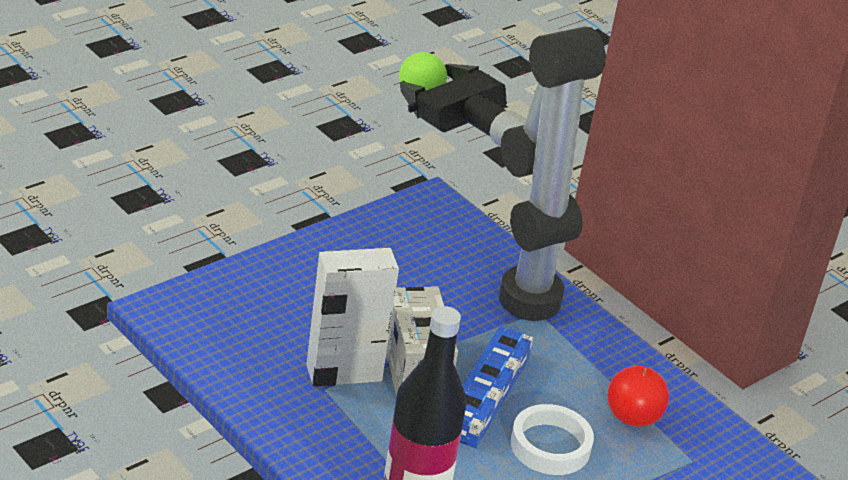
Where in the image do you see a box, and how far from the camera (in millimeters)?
(492, 381), 2235 millimeters

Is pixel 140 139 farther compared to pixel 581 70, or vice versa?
pixel 140 139

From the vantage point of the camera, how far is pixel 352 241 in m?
2.49

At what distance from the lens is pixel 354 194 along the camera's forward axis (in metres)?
4.03

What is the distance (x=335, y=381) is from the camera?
224.5 cm

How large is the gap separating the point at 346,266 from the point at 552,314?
1.202ft

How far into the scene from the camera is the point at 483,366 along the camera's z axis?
2255 mm

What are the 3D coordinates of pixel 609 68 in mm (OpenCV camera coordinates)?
(371, -343, 3670)

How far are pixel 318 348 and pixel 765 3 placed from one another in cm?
143.4

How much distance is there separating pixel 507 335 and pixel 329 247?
0.30 m

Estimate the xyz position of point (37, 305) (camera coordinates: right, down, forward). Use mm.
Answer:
(-759, 129, 3605)

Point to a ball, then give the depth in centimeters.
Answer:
(423, 70), 250.5 centimeters

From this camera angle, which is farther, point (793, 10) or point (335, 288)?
point (793, 10)

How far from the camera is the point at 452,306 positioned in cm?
240.2

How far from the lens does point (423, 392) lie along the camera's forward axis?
1.94 meters

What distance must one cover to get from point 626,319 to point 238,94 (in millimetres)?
1105

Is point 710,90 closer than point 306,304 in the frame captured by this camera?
No

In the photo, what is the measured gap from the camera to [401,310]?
7.365ft

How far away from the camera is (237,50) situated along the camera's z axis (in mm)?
4443
